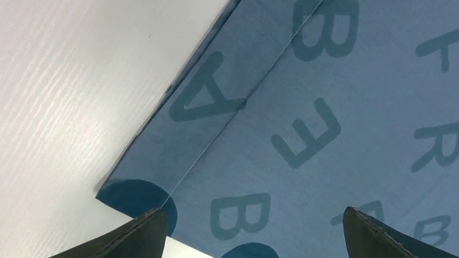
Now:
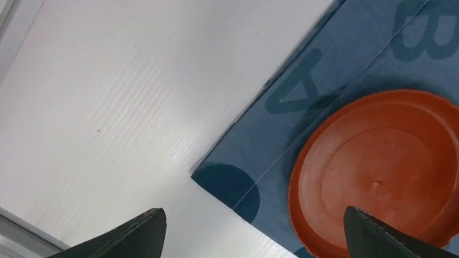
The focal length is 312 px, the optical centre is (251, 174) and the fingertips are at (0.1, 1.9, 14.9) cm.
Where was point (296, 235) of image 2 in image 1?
[219, 241]
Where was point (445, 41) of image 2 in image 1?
[342, 39]
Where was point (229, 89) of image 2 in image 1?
[126, 99]
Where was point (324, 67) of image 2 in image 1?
[227, 70]
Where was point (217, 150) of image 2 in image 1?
[123, 165]
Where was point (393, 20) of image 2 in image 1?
[291, 19]
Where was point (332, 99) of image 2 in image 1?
[240, 103]
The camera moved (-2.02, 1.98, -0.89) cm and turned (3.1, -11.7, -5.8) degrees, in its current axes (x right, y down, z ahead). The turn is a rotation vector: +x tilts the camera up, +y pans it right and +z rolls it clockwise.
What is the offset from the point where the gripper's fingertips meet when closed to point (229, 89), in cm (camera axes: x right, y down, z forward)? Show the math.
Match in image 1: (126, 99)
Lens distortion: small
With the camera's turn undone = (126, 99) rotated by (-3.1, 11.7, 5.8) degrees = (203, 112)
Parallax in x = 203 - 229 = -26 px
Pixels from centre = 203 - 251 = -48 px
Depth = (focal length * move right - pixels from centre * move ahead) / parallax = (312 * (-2.02) - (-48) * (-0.89)) / (-26) = (-630.24 - 42.72) / (-26) = -672.96 / (-26) = 25.9 cm
Right of the camera = (x - centre x) * depth / focal length = (229 - 251) * 25.9 / 312 = -1.8 cm
Down from the camera = (y - centre y) * depth / focal length = (89 - 174) * 25.9 / 312 = -7.1 cm
Offset = (right, down, depth) - fingertips = (-1.8, -7.1, 25.9) - (0.1, 1.9, 14.9) = (-1.9, -9.0, 11.0) cm
Would closing now pinch that exact spot? no
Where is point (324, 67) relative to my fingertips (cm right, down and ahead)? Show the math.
Match in image 1: (227, 70)
Lens distortion: small
With the camera's turn undone = (227, 70) rotated by (-3.1, 11.7, 5.8) degrees = (301, 89)
Parallax in x = 301 - 324 = -23 px
Pixels from centre = 301 - 251 = 50 px
Depth = (focal length * move right - pixels from centre * move ahead) / parallax = (312 * (-2.02) - 50 * (-0.89)) / (-23) = (-630.24 - (-44.5)) / (-23) = -585.74 / (-23) = 25.5 cm
Right of the camera: about 6.0 cm
Down from the camera: about -8.9 cm
Offset = (right, down, depth) - fingertips = (6.0, -8.9, 25.5) - (0.1, 1.9, 14.9) = (5.9, -10.8, 10.6) cm
Would closing now pinch that exact spot? no
